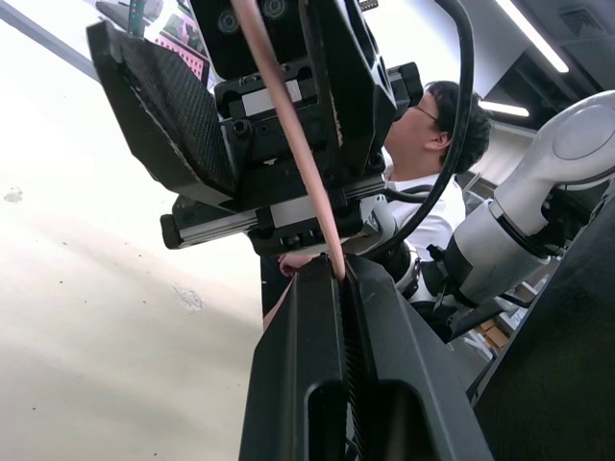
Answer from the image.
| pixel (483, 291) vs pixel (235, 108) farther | pixel (483, 291) |
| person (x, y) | (423, 144) |
